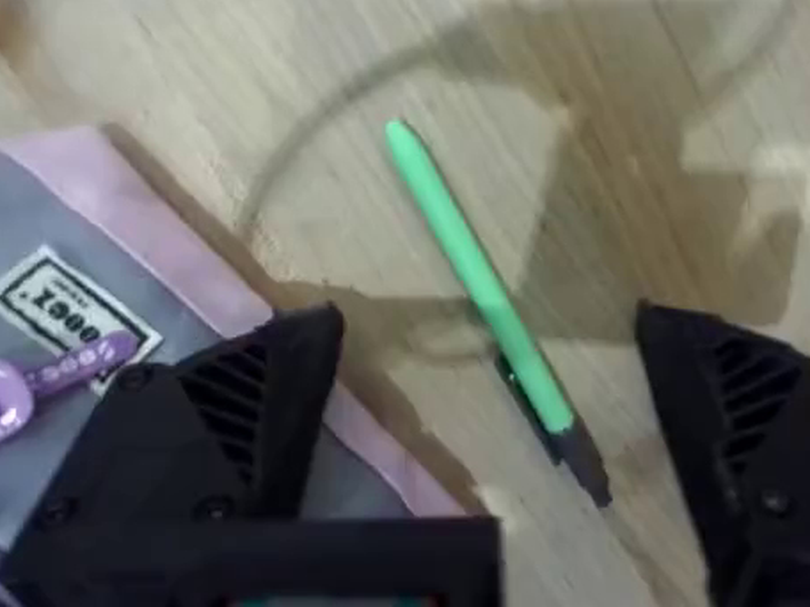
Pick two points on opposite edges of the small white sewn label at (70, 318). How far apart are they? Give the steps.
True size ≈ 1.9 cm
Opposite edges: (48, 349), (96, 285)
Size in the image = sqrt((96 - 48)^2 + (349 - 285)^2) = 80 px
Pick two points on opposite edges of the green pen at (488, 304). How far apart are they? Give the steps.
True size ≈ 14.7 cm
Opposite edges: (387, 125), (604, 506)
Size in the image = sqrt((604 - 387)^2 + (506 - 125)^2) = 438 px
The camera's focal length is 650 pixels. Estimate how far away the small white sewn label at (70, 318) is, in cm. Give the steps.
Depth = focal length * true size / size in the image = 650 * 1.9 / 80 = 15.4 cm
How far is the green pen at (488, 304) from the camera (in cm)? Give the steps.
Depth = focal length * true size / size in the image = 650 * 14.7 / 438 = 21.8 cm
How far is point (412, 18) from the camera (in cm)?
19.0
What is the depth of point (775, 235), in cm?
19.8
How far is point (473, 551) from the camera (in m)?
0.101
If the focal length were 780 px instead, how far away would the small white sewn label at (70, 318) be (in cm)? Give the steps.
Depth = focal length * true size / size in the image = 780 * 1.9 / 80 = 18.5 cm
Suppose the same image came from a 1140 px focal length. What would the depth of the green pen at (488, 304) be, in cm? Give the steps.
Depth = focal length * true size / size in the image = 1140 * 14.7 / 438 = 38.3 cm
